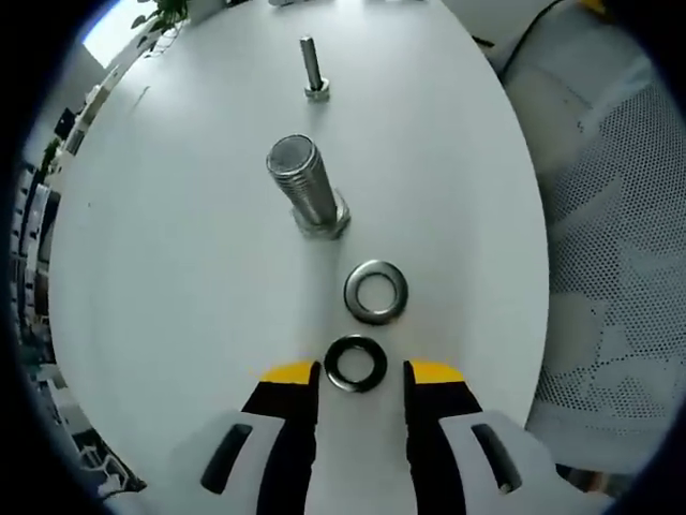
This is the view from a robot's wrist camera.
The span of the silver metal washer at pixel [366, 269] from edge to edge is four centimetres.
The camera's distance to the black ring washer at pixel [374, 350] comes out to twelve centimetres.
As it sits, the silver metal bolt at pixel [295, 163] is seven centimetres tall.
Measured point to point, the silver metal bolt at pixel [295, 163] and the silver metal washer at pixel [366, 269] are eight centimetres apart.
